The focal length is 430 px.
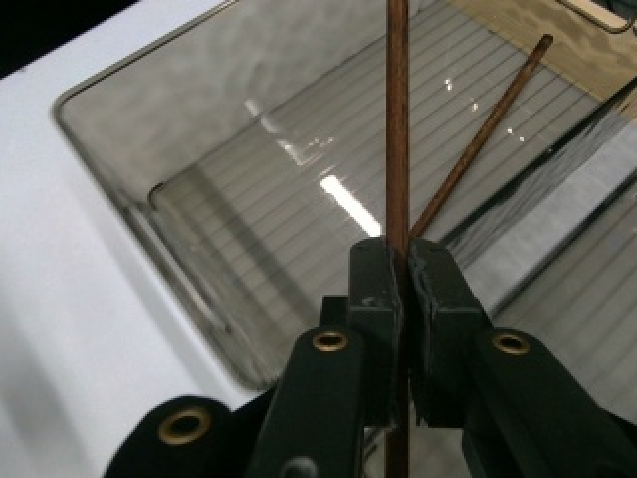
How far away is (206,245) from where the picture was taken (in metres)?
0.239

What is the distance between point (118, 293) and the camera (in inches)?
9.22

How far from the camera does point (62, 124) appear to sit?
0.185m

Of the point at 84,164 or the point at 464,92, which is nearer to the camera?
the point at 84,164

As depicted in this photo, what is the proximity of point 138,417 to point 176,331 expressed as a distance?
0.041 m

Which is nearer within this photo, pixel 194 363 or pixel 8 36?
pixel 194 363

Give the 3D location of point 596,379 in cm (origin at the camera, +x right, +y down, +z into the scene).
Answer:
(12.4, 6.3, 18.3)

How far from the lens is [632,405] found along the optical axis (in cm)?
17.6

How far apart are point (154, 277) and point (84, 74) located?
166 millimetres

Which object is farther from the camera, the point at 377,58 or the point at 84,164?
the point at 377,58

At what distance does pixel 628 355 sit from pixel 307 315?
0.489 ft

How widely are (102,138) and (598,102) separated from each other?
0.892 ft

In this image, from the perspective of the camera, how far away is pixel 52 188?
10.58 inches

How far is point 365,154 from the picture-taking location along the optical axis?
0.813 feet

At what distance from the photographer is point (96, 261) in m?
0.244

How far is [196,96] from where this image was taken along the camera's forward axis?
23.1 centimetres

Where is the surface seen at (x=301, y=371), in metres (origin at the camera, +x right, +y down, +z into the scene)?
(-0.002, 0.019, 0.061)
